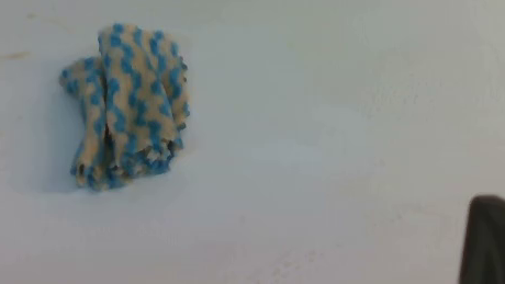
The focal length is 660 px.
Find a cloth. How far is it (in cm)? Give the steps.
Location: (131, 90)
Opposite edges: (81, 110), (187, 97)
Size in pixels = √((187 − 81)² + (110 − 97)²) = 107 px
True size ≈ 6.4 cm
Depth = focal length × true size / size in pixels = 660 × 6.4 / 107 = 39.5 cm
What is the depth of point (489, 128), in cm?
39.9
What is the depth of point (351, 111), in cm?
41.6
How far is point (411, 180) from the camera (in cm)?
37.0
